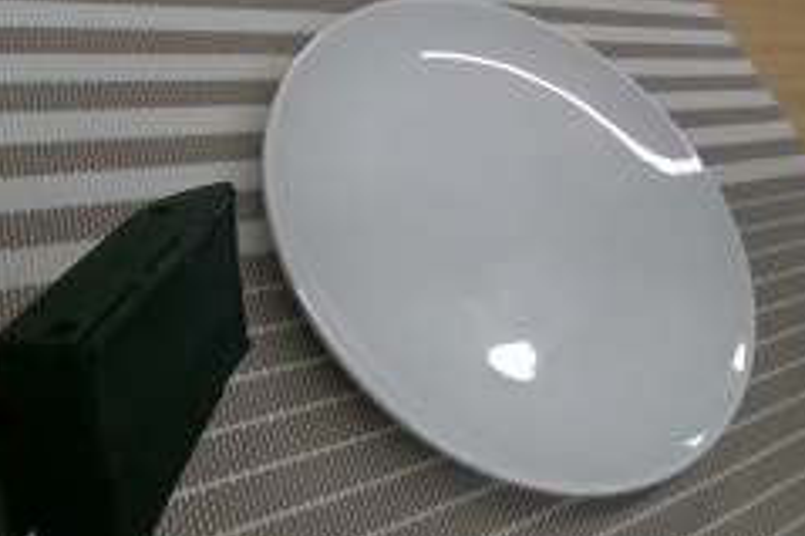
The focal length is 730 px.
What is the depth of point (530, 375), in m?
0.245
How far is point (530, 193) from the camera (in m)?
0.297
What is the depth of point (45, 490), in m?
0.064
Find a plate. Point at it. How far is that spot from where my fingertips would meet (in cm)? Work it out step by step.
Where the fingertips would meet: pixel (534, 224), depth ≈ 11.2 cm
Plate: pixel (506, 227), depth ≈ 28.0 cm
Ahead = object depth - fingertip depth = 28.0 - 11.2 = 16.8 cm
Right of the fingertips ≈ 0.5 cm
Down from the fingertips ≈ 1.1 cm
Straight-line distance = √(ahead² + right² + down²) = √(16.8² + 0.5² + 1.1²) = 16.8 cm
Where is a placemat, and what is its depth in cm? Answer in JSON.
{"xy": [25, 55], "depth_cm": 22.4}
